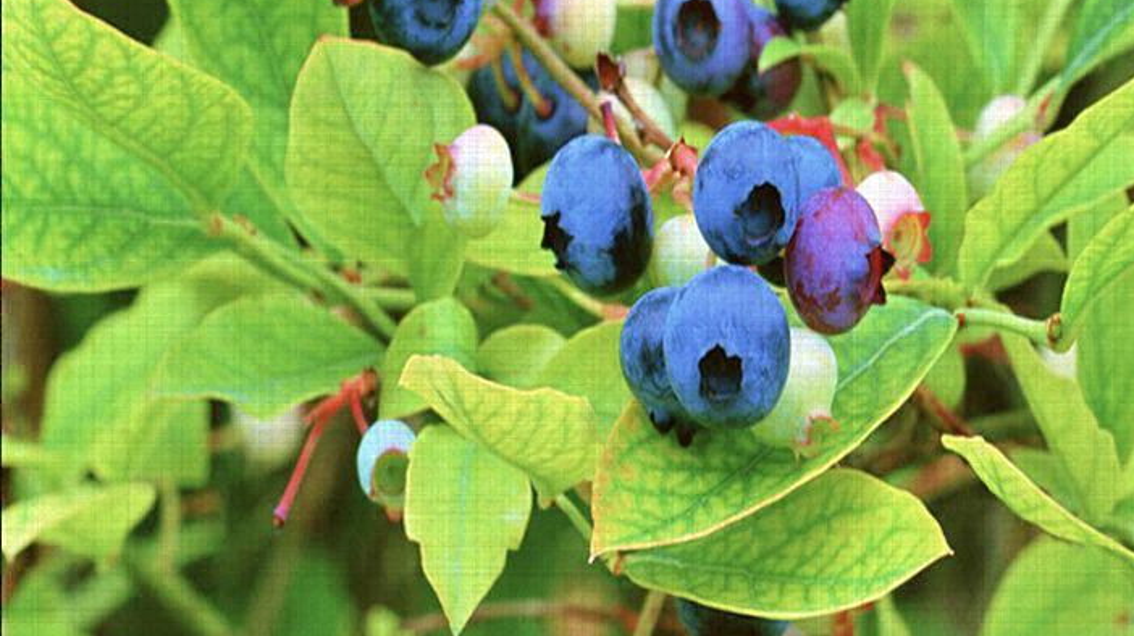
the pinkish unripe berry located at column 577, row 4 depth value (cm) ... 22.9
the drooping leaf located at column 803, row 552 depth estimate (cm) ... 20.3
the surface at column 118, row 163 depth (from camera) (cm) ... 24.0
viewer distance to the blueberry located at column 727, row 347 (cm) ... 19.1
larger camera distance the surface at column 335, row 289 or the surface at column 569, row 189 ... surface at column 335, row 289
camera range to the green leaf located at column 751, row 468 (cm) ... 20.2
